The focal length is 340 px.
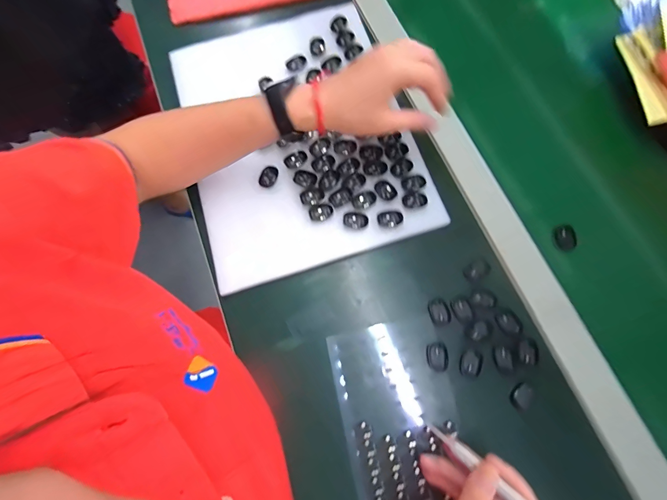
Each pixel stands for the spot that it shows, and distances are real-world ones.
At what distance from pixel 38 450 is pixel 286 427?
0.760 feet

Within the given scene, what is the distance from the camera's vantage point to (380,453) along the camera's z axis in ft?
1.054

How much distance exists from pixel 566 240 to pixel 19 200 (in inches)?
19.38

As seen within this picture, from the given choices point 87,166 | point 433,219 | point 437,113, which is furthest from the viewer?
point 433,219

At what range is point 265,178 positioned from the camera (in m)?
0.395

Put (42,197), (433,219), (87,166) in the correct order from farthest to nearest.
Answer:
(433,219)
(87,166)
(42,197)

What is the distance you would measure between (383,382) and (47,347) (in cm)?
26.4

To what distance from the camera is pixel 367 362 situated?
0.343 meters

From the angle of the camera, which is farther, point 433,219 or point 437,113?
point 433,219

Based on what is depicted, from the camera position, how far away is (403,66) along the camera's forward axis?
300 millimetres

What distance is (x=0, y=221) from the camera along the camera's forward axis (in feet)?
0.634

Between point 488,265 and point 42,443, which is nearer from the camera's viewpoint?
point 42,443

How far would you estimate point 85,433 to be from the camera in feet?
0.501

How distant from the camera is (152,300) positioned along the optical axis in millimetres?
256

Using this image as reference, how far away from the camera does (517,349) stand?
1.125 ft

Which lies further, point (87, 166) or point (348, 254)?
point (348, 254)

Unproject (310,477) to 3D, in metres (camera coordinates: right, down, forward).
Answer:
(-0.022, 0.212, 0.317)

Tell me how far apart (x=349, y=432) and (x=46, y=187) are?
31.6 cm

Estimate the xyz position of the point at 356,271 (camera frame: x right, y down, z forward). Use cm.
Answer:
(2.5, 2.3, 37.1)

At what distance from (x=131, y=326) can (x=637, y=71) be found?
0.578m

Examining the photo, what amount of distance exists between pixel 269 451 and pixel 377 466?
0.107 meters

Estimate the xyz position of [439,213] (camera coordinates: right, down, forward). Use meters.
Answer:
(0.117, -0.040, 0.375)

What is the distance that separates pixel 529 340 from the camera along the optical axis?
0.346 meters
